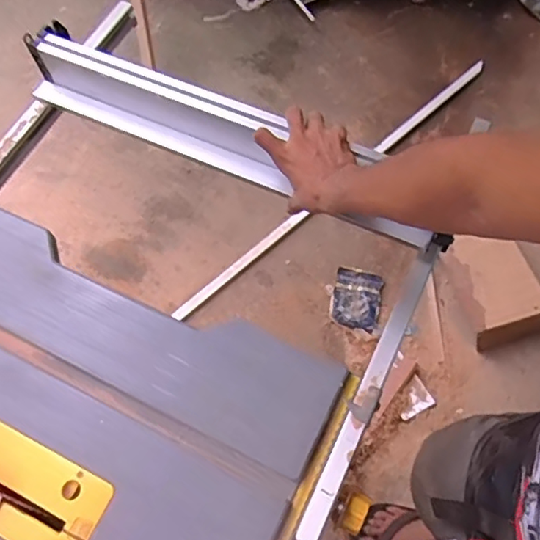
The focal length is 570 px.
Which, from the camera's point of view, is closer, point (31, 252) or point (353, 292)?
point (31, 252)

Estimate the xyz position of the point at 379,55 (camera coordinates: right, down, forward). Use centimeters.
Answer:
(37.3, -72.9, 192.4)

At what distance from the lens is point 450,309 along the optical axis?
4.862ft

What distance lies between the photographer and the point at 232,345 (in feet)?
2.150

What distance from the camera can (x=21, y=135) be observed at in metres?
0.823

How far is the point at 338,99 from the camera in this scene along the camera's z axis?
6.199ft

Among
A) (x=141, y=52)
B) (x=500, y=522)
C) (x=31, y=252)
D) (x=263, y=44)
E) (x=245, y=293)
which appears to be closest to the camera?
(x=500, y=522)

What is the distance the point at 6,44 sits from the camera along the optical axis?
2.018 m

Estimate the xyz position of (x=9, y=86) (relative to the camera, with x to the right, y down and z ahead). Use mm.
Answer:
(-880, -618, 1911)

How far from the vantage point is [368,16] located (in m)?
2.051

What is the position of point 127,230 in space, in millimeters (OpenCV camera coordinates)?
(-427, -117, 1694)

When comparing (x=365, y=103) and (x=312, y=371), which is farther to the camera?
(x=365, y=103)

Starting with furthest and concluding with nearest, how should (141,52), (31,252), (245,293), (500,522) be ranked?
(141,52)
(245,293)
(31,252)
(500,522)

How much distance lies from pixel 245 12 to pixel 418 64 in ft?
2.199

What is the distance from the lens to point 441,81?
192.2cm

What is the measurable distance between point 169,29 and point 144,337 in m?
1.717

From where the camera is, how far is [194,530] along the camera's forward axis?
0.584 meters

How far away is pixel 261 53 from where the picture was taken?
6.586 ft

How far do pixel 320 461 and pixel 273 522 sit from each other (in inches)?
3.13

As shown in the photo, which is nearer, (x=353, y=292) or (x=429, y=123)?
(x=353, y=292)

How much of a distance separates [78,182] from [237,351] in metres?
1.294

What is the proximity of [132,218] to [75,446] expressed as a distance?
3.811 feet

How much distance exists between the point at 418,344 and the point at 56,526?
3.571 feet
